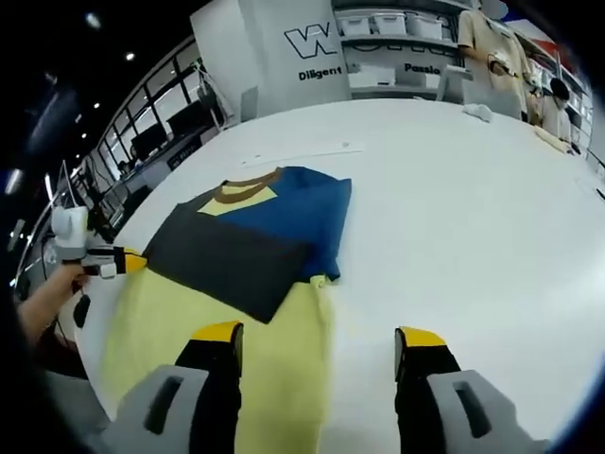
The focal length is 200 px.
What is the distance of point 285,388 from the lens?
0.374 ft

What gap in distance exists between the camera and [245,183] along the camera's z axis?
13.04 inches

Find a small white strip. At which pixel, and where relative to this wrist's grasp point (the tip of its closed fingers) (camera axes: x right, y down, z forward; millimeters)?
(302, 151), offset (-32, -229, 254)

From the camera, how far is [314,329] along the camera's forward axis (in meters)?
0.143

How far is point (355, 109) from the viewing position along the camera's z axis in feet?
1.935

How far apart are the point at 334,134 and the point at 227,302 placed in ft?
1.349

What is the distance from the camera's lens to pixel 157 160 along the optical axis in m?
1.494

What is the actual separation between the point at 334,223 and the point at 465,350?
0.569 feet

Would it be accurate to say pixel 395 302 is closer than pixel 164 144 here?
Yes

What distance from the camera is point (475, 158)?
0.839 feet

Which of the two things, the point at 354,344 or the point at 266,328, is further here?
the point at 266,328

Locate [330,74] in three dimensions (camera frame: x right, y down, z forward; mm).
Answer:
(206, -1943, 1794)

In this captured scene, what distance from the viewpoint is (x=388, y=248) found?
18.0 centimetres

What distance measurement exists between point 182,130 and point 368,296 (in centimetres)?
375.7

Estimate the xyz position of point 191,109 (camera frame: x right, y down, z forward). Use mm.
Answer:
(-1929, -2023, 2241)

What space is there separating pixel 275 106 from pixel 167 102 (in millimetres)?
2451

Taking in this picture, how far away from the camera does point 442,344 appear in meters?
0.072

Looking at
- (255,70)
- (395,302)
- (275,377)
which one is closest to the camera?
(275,377)
